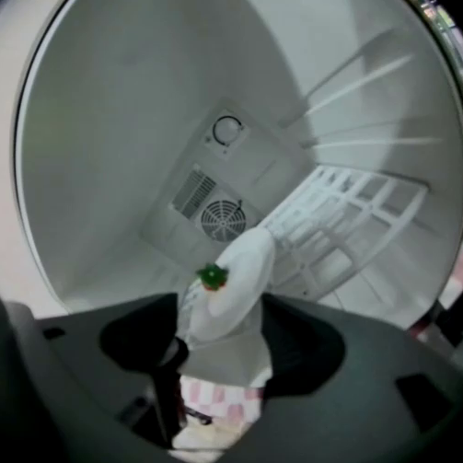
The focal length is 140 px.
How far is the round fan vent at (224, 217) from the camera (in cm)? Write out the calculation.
Actual span ≈ 8.3 cm
Opposite edges: (208, 235), (239, 203)
Span in pixels = √((239 − 208)² + (235 − 203)²) = 45 px
Depth = focal length × actual span ÷ span in pixels = 140 × 8.3 ÷ 45 = 25.8 cm
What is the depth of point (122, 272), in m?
0.23
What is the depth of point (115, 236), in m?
0.21
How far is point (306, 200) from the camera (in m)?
0.15
